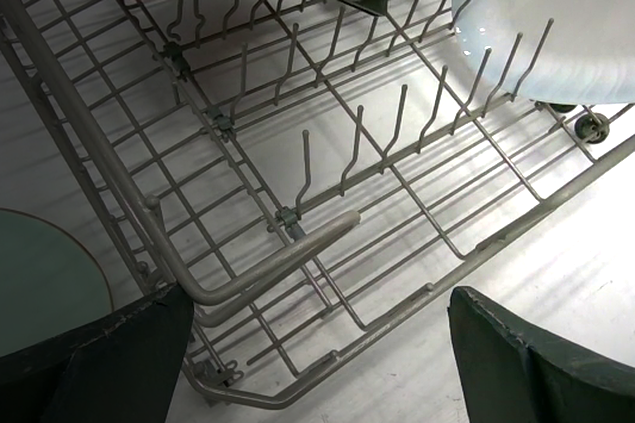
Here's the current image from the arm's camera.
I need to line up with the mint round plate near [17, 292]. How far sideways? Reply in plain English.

Something like 234 mm to the left.

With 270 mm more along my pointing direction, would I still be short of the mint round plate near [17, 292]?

Nope

